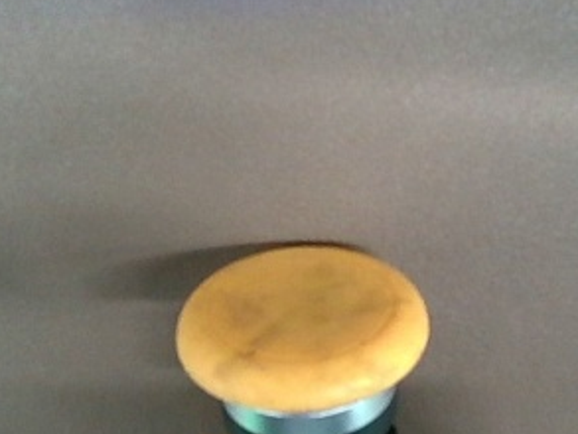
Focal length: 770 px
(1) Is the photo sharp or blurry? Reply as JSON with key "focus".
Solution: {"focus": "blurry"}
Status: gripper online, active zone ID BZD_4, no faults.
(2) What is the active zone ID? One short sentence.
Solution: The active zone ID is BZD_4.
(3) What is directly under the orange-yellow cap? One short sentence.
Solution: A shiny, silvery round base is under the orange-yellow cap.
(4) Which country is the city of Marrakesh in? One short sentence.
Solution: Marrakesh is in Morocco.
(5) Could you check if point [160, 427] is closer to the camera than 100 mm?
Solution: No.
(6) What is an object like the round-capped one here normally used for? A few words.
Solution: Likely pressing, as a push-button
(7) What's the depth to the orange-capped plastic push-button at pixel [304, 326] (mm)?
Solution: Approx. 109 mm.
